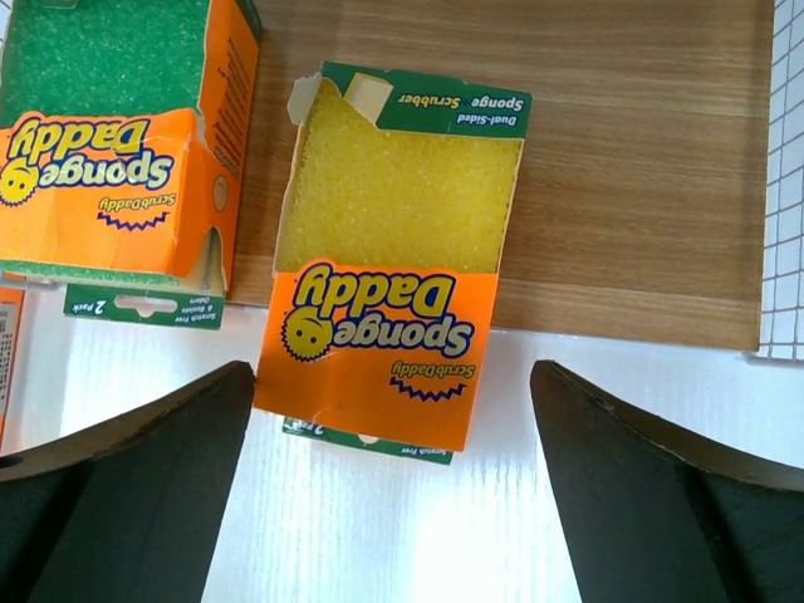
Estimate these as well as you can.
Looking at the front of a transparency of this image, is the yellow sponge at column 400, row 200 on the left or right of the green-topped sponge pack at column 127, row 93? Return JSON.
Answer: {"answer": "right"}
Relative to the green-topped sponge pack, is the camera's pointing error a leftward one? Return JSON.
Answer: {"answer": "no"}
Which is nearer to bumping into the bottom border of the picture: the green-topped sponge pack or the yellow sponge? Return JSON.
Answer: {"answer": "the yellow sponge"}
